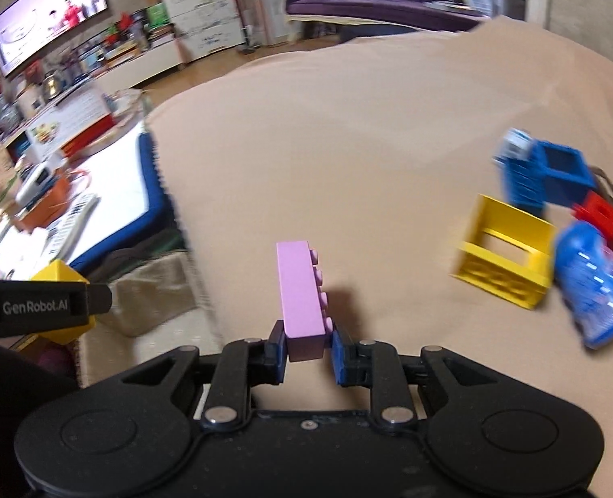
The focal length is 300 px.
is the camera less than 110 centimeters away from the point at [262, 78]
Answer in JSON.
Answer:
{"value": true}
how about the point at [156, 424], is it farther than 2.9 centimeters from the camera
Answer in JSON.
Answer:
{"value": true}
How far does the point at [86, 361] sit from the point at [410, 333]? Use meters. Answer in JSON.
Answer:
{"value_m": 0.346}
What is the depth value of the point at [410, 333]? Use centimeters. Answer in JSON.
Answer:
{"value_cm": 18.3}
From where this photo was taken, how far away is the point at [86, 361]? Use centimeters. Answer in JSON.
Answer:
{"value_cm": 26.6}
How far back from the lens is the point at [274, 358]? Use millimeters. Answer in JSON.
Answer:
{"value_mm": 97}
